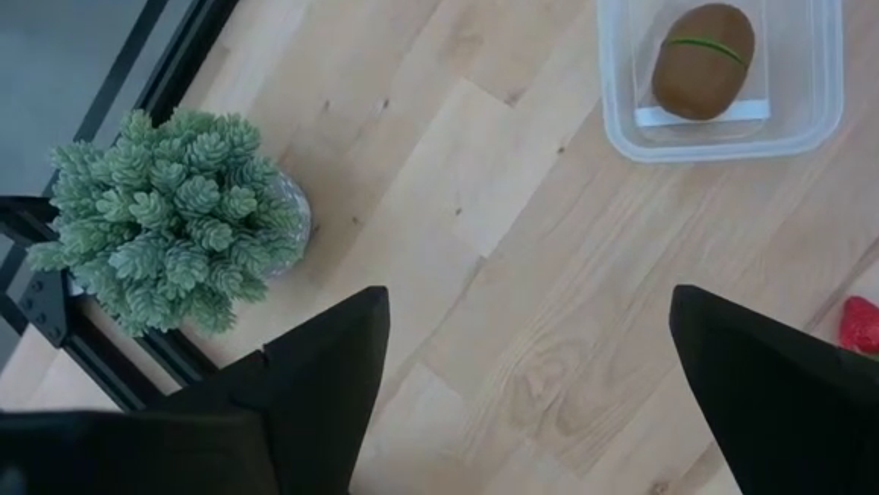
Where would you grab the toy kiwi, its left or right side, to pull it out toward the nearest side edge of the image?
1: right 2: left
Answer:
1: right
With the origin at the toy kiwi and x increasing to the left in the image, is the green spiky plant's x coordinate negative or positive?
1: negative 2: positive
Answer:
2: positive
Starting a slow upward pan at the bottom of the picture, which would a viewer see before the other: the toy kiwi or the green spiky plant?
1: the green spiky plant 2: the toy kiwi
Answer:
1: the green spiky plant
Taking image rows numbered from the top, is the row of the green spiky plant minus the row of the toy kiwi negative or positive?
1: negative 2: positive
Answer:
2: positive
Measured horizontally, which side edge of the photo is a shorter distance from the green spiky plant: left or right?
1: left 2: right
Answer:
1: left
